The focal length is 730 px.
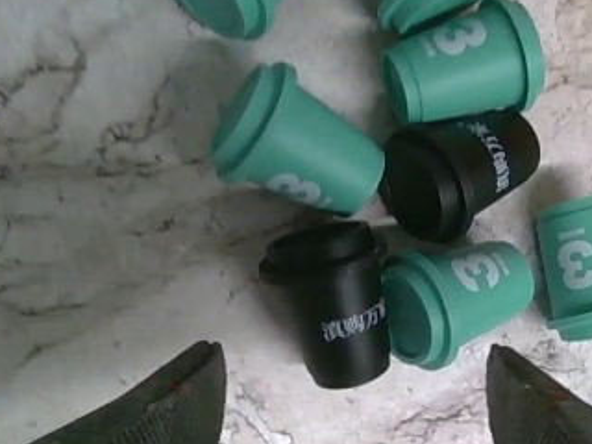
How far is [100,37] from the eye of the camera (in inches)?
8.38

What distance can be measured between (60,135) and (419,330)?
0.114 meters

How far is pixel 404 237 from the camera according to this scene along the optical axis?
0.229 meters

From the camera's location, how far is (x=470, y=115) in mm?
217

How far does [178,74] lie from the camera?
0.217 metres

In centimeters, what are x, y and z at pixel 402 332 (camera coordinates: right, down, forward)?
(3.1, 3.2, 20.8)

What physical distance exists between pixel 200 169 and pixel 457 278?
0.081 meters

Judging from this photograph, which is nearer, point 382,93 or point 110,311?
point 110,311

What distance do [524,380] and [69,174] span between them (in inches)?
5.61

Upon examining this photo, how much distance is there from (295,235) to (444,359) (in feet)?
0.181

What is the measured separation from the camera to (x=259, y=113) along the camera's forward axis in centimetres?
19.0

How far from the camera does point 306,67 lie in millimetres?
226

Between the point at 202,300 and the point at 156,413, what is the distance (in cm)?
11.3

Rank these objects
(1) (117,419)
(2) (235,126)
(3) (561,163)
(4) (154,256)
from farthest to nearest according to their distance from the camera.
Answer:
(3) (561,163) → (4) (154,256) → (2) (235,126) → (1) (117,419)

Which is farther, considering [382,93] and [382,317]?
[382,93]

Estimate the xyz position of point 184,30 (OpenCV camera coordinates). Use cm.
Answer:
(-3.2, -5.5, 21.8)

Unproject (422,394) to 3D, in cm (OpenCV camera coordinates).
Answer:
(4.1, 5.6, 23.0)

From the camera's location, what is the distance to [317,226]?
0.208 meters

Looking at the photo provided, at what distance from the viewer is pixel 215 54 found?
22.0 cm

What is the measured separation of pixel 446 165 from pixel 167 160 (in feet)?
0.263

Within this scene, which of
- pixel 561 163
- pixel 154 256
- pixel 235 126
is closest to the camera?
pixel 235 126

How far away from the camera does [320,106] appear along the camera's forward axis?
0.197 metres
